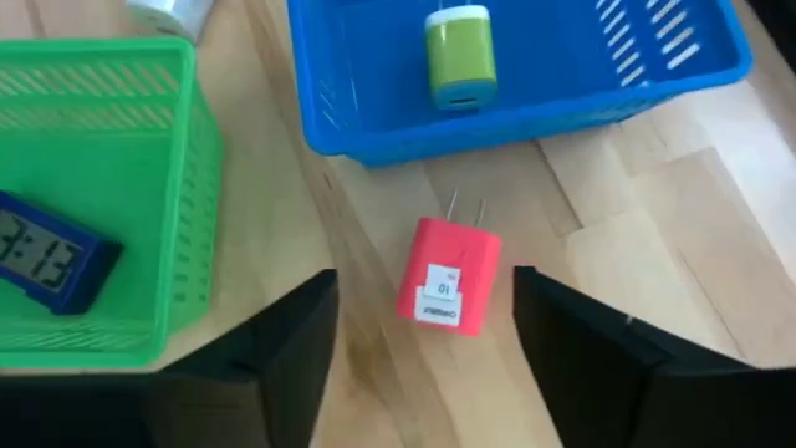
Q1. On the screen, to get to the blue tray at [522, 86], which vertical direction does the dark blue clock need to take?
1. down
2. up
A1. 2

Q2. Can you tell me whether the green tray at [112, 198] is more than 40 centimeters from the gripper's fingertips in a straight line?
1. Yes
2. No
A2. 2

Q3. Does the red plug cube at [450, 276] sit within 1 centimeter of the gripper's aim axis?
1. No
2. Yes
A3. 1

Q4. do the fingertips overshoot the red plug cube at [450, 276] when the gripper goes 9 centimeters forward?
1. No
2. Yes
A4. 2

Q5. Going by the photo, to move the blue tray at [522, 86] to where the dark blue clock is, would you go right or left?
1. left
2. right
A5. 1

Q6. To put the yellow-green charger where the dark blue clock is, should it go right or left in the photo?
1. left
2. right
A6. 1

